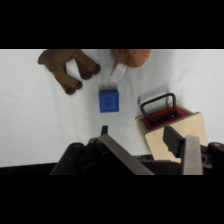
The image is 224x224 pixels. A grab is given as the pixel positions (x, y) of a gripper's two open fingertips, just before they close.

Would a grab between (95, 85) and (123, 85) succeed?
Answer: No

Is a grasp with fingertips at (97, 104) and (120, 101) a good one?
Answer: Yes

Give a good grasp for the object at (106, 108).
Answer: [[95, 101], [121, 99]]

